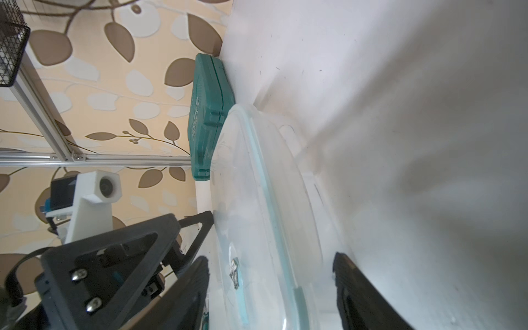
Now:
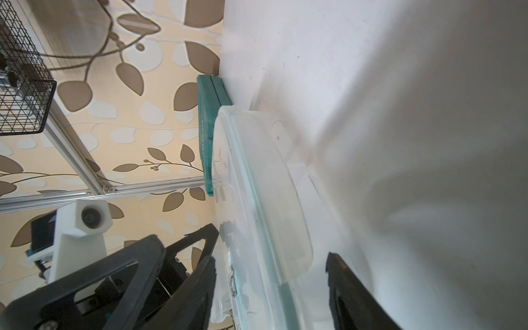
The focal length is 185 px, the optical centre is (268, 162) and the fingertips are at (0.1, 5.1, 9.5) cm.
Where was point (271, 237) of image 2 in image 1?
[290, 245]
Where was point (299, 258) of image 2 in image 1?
[311, 264]
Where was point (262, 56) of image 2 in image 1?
[273, 53]
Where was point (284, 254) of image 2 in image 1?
[299, 260]
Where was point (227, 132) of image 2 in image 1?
[245, 133]
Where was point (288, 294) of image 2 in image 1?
[302, 297]
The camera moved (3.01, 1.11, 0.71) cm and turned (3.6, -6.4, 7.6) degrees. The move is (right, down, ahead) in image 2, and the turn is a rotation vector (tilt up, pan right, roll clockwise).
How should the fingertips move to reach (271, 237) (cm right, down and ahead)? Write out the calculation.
Match in image 1: (290, 245)
Lens distortion: small
With the camera's turn undone = (290, 245) rotated by (-3.6, 6.4, -7.6) degrees = (325, 256)
Parallax in x = 325 − 271 = 54 px
Pixels from centre = 325 − 268 = 57 px
Depth = (focal length × move right − pixels from centre × move ahead) ÷ parallax = (185 × 3.01 − 57 × 0.71) ÷ 54 = (556.85 − 40.47) ÷ 54 = 516.38 ÷ 54 = 9.6 cm
Right of the camera ≈ 0.2 cm
Down from the camera ≈ 3.6 cm
Offset = (right, down, depth) − fingertips = (0.2, 3.6, 9.6) − (0.1, 5.1, 9.5) = (0.1, -1.5, 0.1) cm
Between the fingers? maybe
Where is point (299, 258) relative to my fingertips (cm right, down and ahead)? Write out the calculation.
Match in image 1: (311, 264)
Lens distortion: small
With the camera's turn undone = (311, 264) rotated by (-3.6, 6.4, -7.6) degrees = (351, 275)
Parallax in x = 351 − 299 = 52 px
Pixels from centre = 351 − 268 = 83 px
Depth = (focal length × move right − pixels from centre × move ahead) ÷ parallax = (185 × 3.01 − 83 × 0.71) ÷ 52 = (556.85 − 58.93) ÷ 52 = 497.92 ÷ 52 = 9.6 cm
Right of the camera ≈ 1.6 cm
Down from the camera ≈ 4.7 cm
Offset = (right, down, depth) − fingertips = (1.6, 4.7, 9.6) − (0.1, 5.1, 9.5) = (1.5, -0.4, 0.1) cm
Between the fingers? yes
